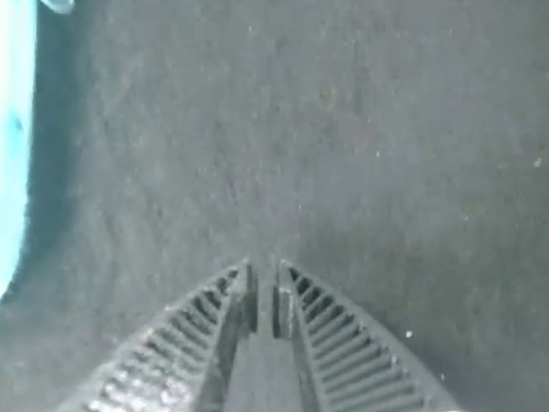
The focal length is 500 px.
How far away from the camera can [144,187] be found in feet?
0.518

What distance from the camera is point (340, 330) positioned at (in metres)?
0.104

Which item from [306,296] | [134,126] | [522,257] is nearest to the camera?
[306,296]

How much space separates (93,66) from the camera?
16.7 cm

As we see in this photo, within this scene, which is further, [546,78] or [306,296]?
[546,78]

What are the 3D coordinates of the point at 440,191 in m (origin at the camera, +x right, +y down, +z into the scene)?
(0.049, -0.004, 0.144)

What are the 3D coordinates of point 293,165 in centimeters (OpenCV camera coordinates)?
(0.6, -1.2, 15.2)

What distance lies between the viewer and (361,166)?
148 millimetres

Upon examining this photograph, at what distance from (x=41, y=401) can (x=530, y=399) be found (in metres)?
0.140

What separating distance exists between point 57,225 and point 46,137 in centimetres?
2.9

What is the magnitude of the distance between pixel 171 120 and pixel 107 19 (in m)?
0.042

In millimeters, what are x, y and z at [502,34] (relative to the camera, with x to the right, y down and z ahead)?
(68, -51, 148)

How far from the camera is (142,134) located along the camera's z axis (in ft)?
0.527

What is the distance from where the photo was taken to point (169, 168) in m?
0.158

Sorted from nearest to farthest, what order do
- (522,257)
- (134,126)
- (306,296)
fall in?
(306,296) → (522,257) → (134,126)

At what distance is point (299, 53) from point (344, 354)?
0.098 m

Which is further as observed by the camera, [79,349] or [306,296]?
[79,349]

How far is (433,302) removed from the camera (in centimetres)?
13.9

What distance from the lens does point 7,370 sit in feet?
0.509

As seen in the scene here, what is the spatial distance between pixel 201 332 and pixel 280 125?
75 millimetres

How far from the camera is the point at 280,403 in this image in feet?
0.463

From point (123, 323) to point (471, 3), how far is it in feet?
0.470

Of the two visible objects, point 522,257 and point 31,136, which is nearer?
point 522,257
